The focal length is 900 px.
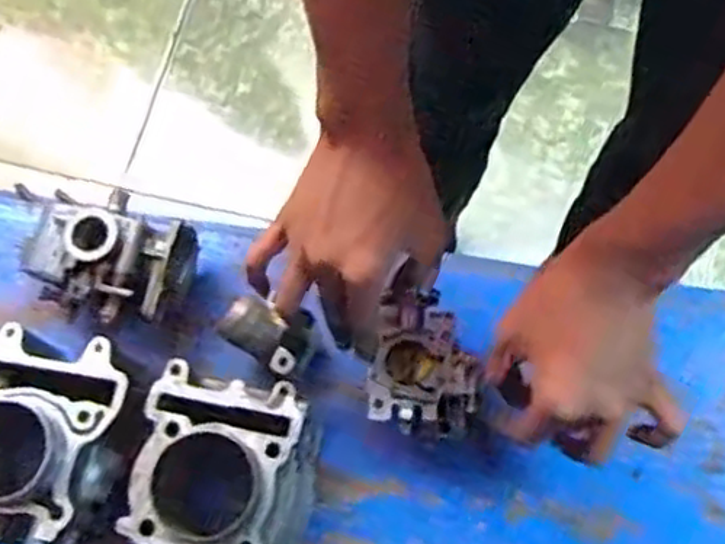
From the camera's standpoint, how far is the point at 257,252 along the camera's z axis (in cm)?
54.7

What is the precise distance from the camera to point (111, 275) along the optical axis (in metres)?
0.61

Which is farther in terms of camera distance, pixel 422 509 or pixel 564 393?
pixel 422 509

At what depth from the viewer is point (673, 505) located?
0.59 metres

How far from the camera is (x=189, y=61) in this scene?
4.241 ft

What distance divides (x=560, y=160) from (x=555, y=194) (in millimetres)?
47

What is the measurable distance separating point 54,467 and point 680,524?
410 mm

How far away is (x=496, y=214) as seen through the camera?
3.917ft

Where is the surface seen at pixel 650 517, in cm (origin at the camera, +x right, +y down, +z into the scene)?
(19.3, 16.4, 59.0)

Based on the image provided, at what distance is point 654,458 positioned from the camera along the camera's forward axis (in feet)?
1.96

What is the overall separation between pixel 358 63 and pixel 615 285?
0.589 feet

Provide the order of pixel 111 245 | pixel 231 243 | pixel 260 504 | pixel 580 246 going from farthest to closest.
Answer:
pixel 231 243
pixel 111 245
pixel 260 504
pixel 580 246

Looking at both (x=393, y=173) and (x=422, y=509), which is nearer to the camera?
(x=393, y=173)

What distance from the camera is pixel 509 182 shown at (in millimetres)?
1201

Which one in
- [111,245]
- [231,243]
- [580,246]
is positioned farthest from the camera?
[231,243]

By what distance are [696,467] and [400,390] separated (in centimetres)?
20.7

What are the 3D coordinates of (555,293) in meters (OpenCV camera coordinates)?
(0.107, 0.012, 0.490)

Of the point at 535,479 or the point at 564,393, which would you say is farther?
the point at 535,479

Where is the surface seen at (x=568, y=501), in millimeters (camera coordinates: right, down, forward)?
(142, 157, 604)

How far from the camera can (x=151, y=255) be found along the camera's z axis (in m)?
0.61

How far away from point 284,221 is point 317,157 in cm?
4.3

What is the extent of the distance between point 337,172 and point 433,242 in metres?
0.08

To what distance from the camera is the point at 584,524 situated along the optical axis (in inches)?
23.52
